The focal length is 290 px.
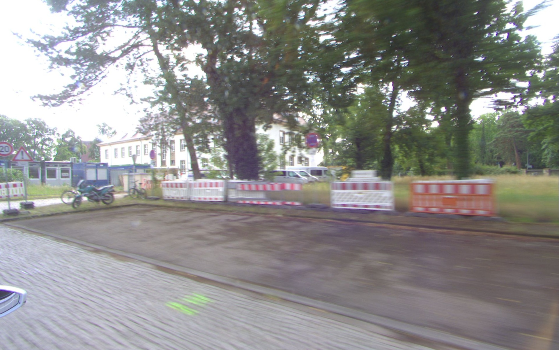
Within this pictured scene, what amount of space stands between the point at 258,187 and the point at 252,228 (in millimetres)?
4347

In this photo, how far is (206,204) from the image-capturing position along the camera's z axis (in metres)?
13.9

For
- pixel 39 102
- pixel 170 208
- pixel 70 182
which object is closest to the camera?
pixel 170 208

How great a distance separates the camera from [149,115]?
75.2 ft

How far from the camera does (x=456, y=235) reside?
275 inches

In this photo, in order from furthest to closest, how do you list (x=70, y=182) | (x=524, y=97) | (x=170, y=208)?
(x=70, y=182) > (x=170, y=208) > (x=524, y=97)

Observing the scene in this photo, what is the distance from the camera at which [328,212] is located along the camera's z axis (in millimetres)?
10481

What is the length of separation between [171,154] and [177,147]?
219cm

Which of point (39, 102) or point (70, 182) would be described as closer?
point (39, 102)

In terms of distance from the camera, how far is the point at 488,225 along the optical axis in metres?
7.58

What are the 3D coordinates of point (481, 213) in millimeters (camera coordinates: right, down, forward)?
(5743, 895, 8156)

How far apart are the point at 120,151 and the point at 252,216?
213 ft

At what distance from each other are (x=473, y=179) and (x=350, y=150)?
20.2 metres

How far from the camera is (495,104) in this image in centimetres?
920

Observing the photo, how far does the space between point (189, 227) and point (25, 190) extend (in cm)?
2062

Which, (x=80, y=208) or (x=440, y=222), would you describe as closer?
(x=440, y=222)

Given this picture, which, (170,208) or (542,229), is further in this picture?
(170,208)

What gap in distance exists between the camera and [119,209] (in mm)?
13621

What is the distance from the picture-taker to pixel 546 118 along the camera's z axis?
4183cm

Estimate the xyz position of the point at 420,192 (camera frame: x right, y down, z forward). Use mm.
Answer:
(4433, 365, 8991)

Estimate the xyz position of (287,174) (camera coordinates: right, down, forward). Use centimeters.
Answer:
(83, -54, 2986)

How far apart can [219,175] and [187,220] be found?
1554cm

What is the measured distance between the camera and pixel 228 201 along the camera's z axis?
45.3ft
